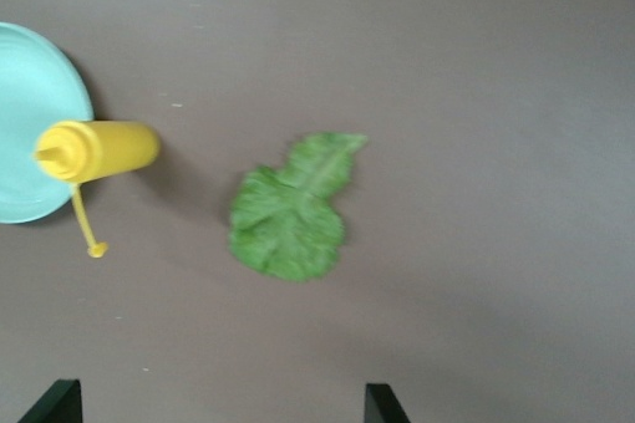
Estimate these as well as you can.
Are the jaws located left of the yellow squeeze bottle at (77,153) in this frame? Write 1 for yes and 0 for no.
0
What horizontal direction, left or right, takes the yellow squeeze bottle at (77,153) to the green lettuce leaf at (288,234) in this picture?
Right.
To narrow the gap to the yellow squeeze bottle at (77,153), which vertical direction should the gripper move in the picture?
Up.
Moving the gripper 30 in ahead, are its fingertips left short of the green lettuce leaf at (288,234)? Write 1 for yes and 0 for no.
0
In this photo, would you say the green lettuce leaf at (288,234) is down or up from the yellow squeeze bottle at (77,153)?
Down.
